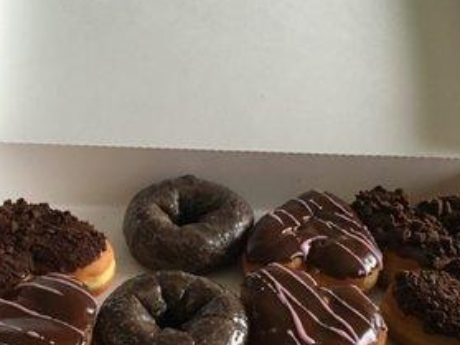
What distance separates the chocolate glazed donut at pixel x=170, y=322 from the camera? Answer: 28.2 inches
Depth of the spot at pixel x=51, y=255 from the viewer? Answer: 28.7 inches
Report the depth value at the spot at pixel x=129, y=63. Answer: 31.3 inches
